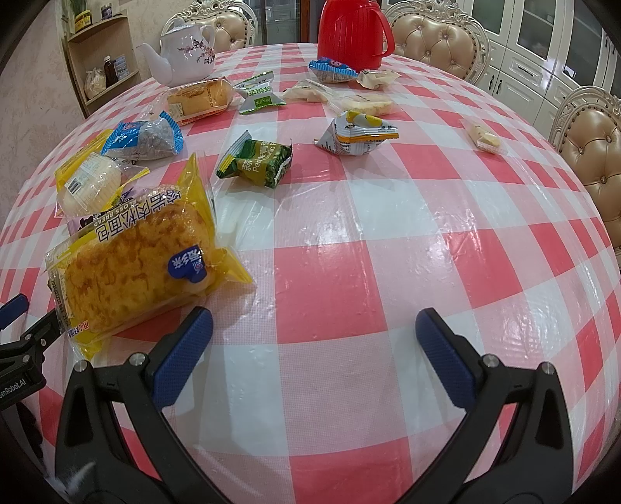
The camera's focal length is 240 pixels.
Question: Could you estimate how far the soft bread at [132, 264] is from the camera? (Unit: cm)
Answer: 8.7 cm.

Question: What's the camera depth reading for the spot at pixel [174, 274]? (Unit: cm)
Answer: 9.1 cm.

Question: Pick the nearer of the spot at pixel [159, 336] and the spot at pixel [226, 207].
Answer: The spot at pixel [159, 336].

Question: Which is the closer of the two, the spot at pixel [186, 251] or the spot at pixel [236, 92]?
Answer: The spot at pixel [186, 251].

